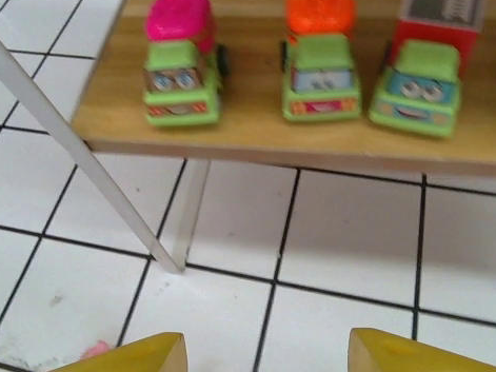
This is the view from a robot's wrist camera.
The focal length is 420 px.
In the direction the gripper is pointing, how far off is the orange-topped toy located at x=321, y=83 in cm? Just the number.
8.8
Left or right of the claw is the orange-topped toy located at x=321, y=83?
right
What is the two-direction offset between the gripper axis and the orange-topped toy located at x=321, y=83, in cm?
right: 2.1 / up: 4.2
